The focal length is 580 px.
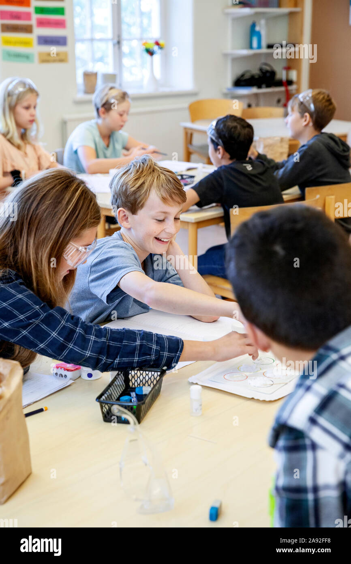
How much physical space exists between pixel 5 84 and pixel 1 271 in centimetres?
256

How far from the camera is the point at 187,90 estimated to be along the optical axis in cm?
567

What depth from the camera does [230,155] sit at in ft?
9.44

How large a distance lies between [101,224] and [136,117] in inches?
99.2

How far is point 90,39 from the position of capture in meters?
5.14

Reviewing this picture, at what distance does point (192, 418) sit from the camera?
117cm

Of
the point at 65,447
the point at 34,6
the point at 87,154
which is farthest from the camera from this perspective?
the point at 34,6

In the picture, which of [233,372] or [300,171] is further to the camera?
[300,171]

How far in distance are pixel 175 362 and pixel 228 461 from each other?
34cm

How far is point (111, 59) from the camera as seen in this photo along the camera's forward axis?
5.35 meters

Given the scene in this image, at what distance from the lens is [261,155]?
339 cm

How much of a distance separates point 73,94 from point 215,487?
4.49 m

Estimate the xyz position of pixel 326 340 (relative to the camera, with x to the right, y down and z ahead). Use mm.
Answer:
(169, 65, 647)

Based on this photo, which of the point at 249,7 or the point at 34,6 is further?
the point at 249,7

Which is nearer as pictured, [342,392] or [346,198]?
[342,392]

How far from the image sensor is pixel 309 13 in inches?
238

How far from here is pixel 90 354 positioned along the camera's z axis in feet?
4.06

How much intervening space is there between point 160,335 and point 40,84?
3.91 meters

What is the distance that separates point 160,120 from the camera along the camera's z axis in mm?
5539

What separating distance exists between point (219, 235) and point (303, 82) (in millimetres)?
2516

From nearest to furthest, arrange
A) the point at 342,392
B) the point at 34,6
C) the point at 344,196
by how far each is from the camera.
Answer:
the point at 342,392 → the point at 344,196 → the point at 34,6

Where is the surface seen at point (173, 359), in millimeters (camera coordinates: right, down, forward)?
(-4, 178, 1326)

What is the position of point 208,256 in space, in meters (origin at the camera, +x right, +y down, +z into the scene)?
(0.16, -0.13, 2.87)
